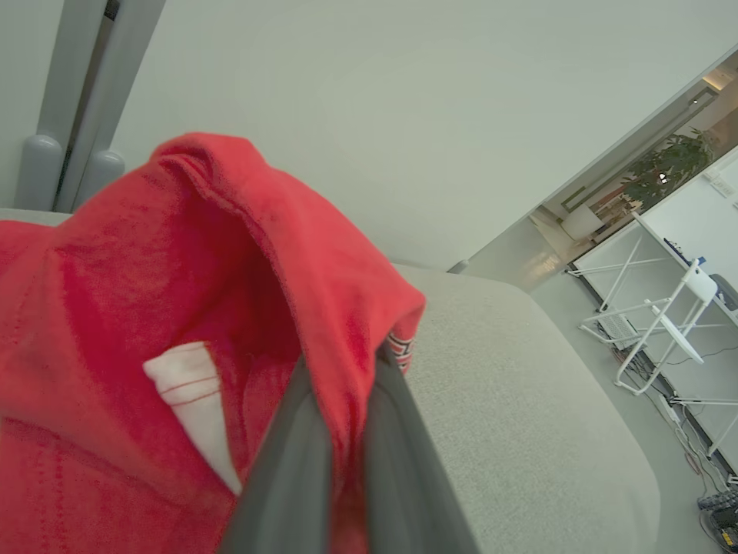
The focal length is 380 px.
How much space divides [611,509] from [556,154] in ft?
2.382

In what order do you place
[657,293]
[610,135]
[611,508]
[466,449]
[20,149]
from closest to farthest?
1. [466,449]
2. [20,149]
3. [611,508]
4. [610,135]
5. [657,293]

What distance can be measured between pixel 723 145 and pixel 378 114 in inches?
180.07

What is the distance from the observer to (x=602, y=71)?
2.395 feet

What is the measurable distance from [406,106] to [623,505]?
0.645 metres

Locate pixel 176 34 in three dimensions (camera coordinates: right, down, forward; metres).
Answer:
(-0.212, -0.269, 0.390)

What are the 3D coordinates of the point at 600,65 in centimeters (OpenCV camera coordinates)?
(42.6, -39.0, 71.8)

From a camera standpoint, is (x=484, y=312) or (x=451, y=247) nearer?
(x=484, y=312)

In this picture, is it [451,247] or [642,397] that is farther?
[642,397]

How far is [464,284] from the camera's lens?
0.619 m

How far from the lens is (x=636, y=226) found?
343.6 centimetres

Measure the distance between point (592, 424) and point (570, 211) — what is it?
4.729 meters

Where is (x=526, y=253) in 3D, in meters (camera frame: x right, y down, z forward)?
(1.379, -0.204, 3.450)

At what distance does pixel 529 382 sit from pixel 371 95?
46.9 cm

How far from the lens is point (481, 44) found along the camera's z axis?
1.875ft

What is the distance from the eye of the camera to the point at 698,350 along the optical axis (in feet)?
9.540

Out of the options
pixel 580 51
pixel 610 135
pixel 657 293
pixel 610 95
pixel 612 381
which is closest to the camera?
pixel 580 51

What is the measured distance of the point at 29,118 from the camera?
386 millimetres

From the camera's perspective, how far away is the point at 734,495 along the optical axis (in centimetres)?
200.8

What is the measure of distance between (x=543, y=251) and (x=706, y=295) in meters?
1.511

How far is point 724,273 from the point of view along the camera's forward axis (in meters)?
2.886

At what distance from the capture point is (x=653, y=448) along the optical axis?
7.255ft

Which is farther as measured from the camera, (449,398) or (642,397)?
(642,397)
